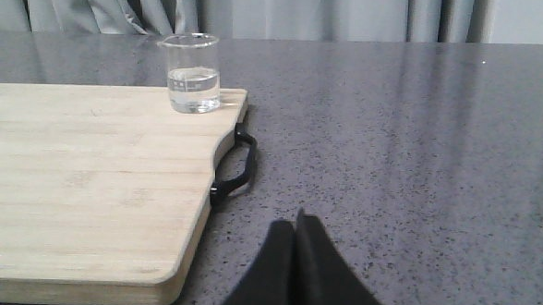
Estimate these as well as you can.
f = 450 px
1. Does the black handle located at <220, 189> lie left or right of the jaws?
left
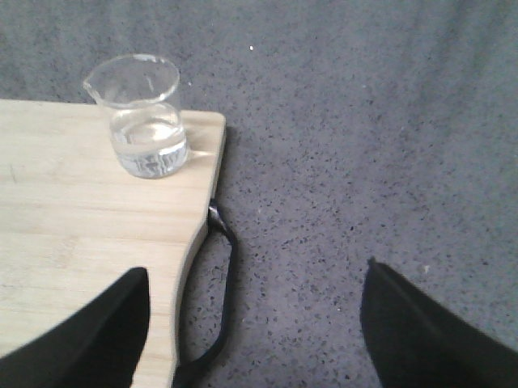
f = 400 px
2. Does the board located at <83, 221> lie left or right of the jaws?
left
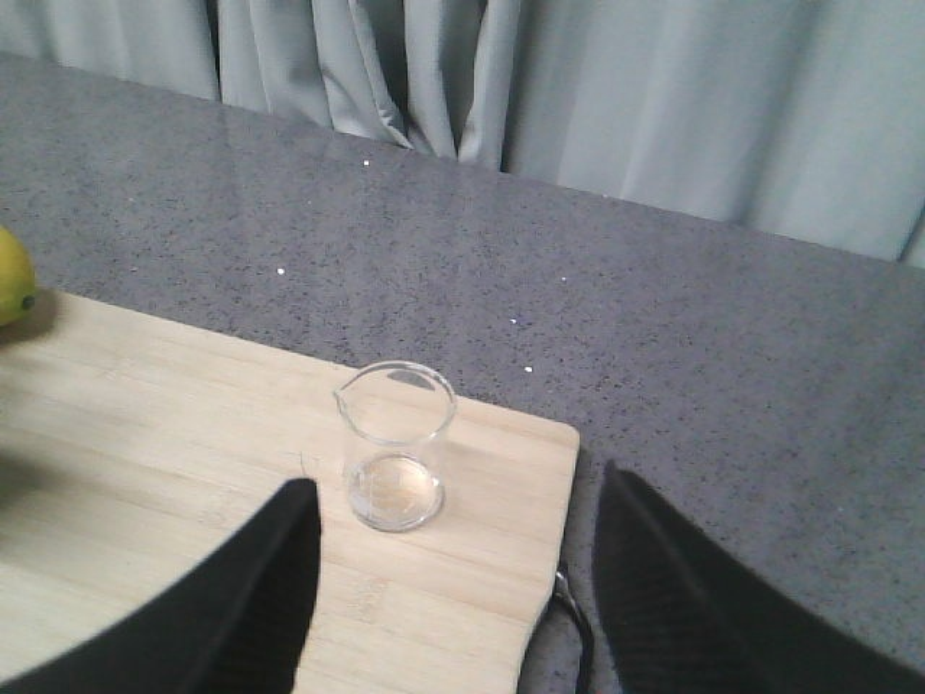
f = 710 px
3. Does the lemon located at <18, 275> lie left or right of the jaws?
left
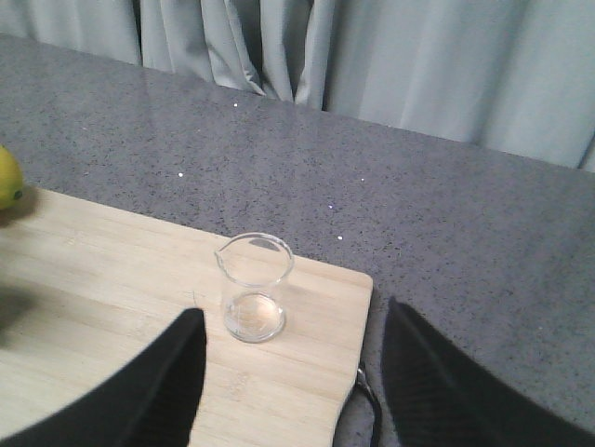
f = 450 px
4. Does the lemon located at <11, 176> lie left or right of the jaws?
left
